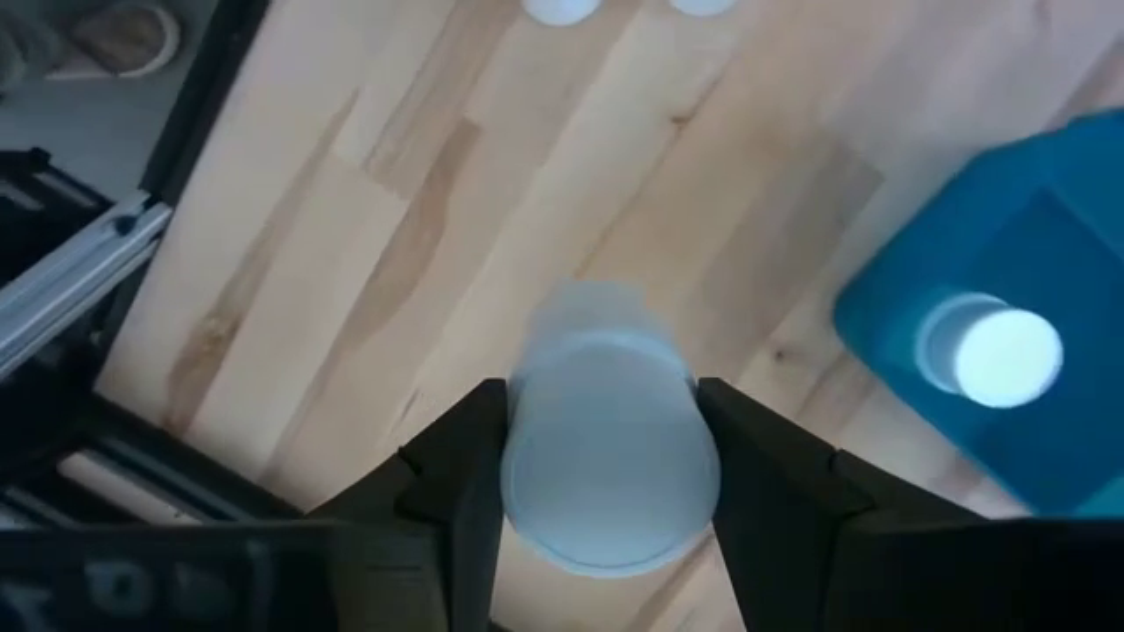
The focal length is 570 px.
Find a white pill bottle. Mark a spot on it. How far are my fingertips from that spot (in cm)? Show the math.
Where the fingertips would meet: pixel (612, 409), depth: about 10.9 cm
White pill bottle: pixel (608, 446), depth: about 8.7 cm
Forward = object depth - fingertip depth = 8.7 - 10.9 = -2.2 cm
Right of the fingertips: about -0.3 cm
Down from the fingertips: about 0.2 cm
Straight-line distance = sqrt(forward^2 + right^2 + down^2) = sqrt((-2.2)^2 + (-0.3)^2 + 0.2^2) = 2.2 cm
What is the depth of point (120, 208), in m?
0.27
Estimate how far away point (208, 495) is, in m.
0.29
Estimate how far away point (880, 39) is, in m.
0.24
